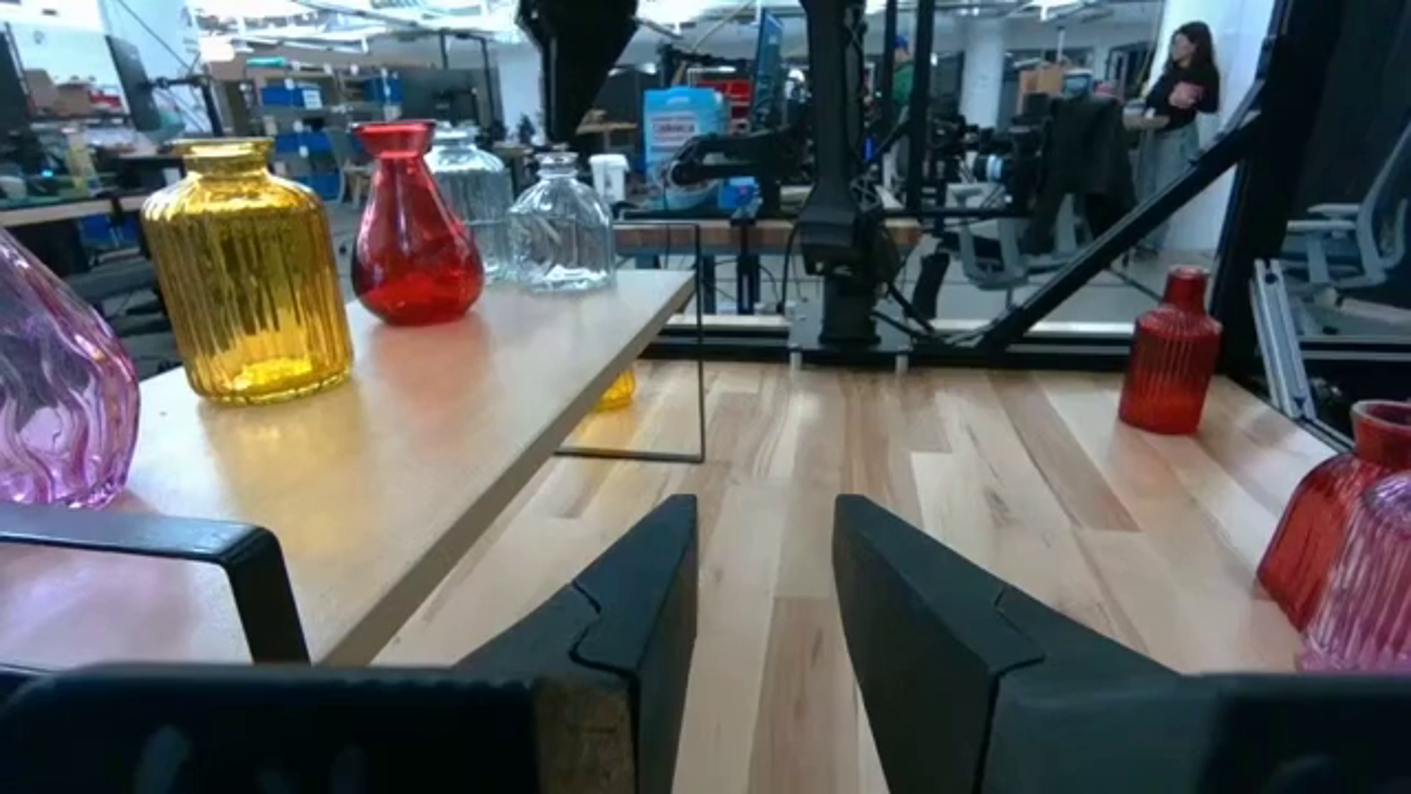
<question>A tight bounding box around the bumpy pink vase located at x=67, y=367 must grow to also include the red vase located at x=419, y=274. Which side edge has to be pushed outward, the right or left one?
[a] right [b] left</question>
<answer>a</answer>
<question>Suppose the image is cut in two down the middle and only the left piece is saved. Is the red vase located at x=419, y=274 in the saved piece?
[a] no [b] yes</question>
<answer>b</answer>
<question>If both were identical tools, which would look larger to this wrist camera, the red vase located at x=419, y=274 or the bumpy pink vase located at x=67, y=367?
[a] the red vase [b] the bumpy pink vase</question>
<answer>b</answer>
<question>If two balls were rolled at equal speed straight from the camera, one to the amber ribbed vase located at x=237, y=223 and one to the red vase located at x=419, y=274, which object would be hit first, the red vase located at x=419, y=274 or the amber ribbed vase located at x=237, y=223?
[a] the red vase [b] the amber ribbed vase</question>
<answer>b</answer>
